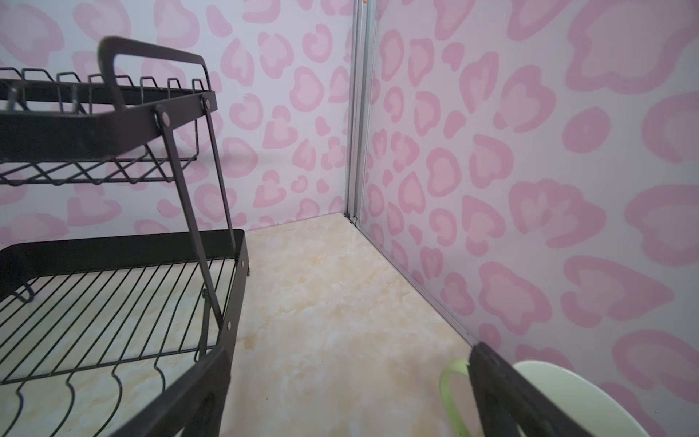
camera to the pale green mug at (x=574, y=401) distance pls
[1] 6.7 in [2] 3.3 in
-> [1]
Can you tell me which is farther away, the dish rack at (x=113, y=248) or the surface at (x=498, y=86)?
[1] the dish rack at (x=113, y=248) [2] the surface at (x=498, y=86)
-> [1]
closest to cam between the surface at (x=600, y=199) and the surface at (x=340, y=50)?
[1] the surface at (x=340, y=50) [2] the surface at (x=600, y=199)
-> [2]
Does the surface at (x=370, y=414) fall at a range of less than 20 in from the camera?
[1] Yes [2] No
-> [1]
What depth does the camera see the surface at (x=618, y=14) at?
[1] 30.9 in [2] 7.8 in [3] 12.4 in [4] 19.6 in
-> [2]
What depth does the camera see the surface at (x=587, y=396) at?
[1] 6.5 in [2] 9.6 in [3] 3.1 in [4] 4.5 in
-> [1]
